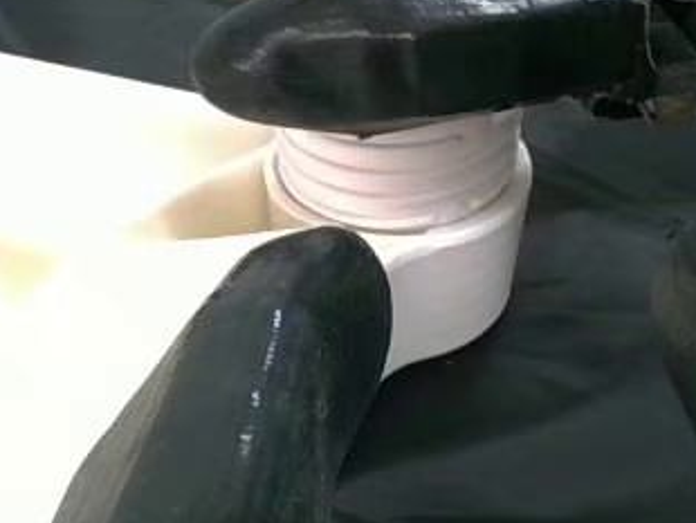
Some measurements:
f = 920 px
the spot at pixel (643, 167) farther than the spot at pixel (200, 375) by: 7.5 inches.
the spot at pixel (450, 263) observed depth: 7.2 inches.
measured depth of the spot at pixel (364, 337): 3.8 inches.
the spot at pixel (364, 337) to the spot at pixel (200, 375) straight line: 1.2 inches.
